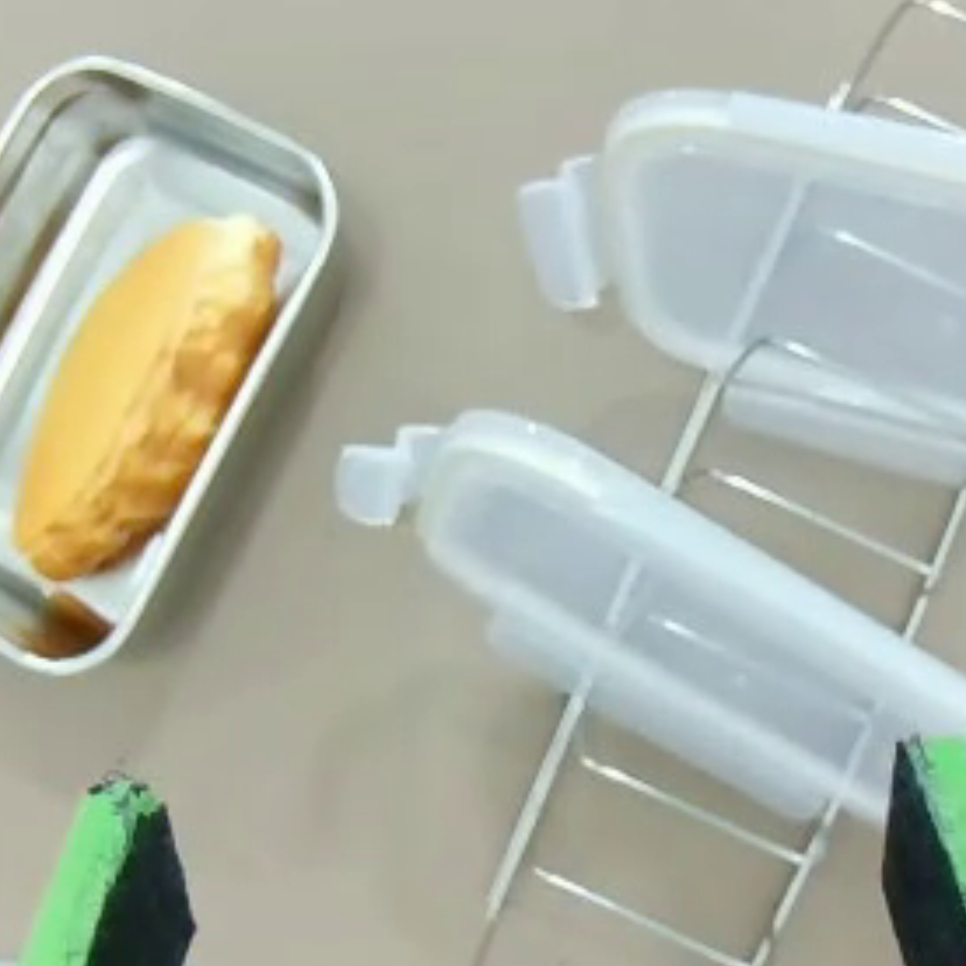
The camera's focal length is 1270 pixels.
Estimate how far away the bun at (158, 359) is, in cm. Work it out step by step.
True size: about 14.1 cm
Endpoints: (42, 575), (237, 215)
Size in the image = sqrt((237 - 42)^2 + (575 - 215)^2) = 409 px
Distance from the camera = focal length * true size / size in the image = 1270 * 14.1 / 409 = 43.8 cm
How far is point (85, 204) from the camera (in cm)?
46.4
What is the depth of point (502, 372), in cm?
43.7
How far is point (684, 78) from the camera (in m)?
0.446
